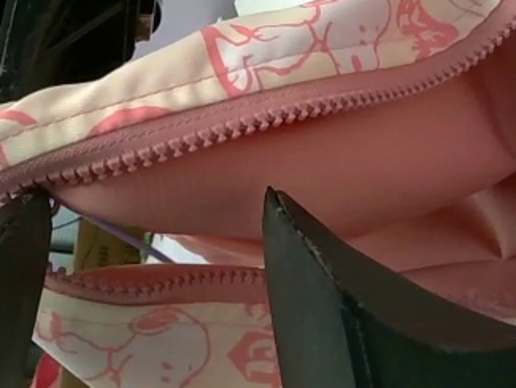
Does reaching the pink zipper teeth seen at (78, 166) mean moving the hand left or right?
left
